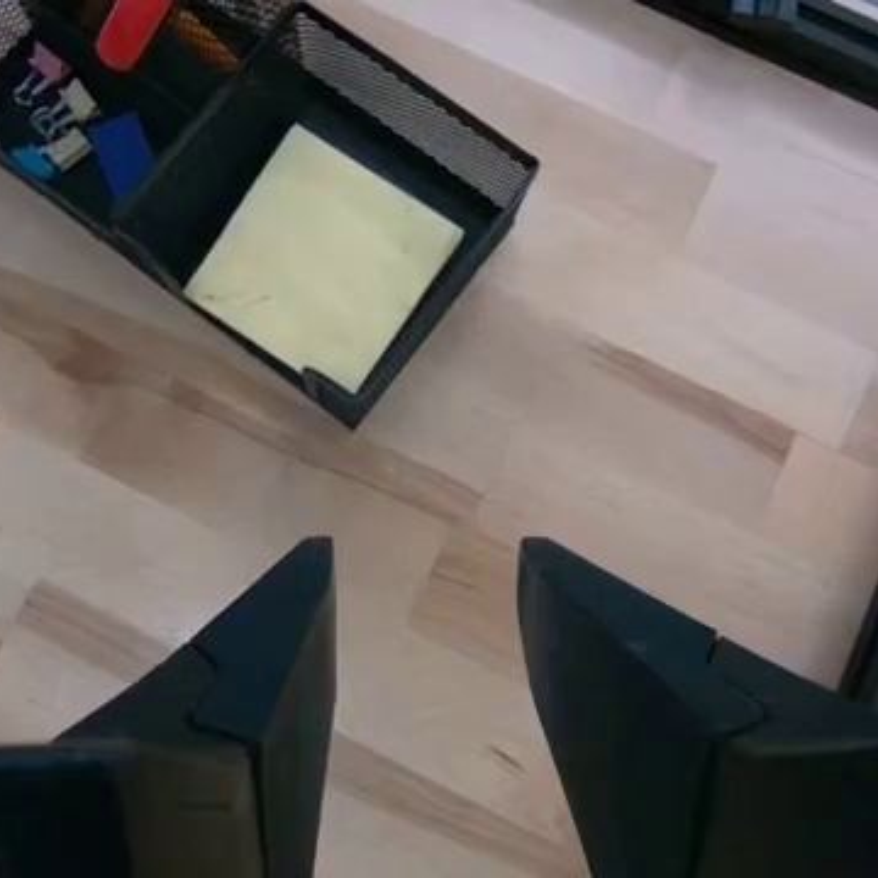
the organizer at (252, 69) left or right of hand: left
Own-frame vertical fingertip shift toward the organizer: up
fingers to the organizer forward along the gripper's pointing direction: 8.1 inches
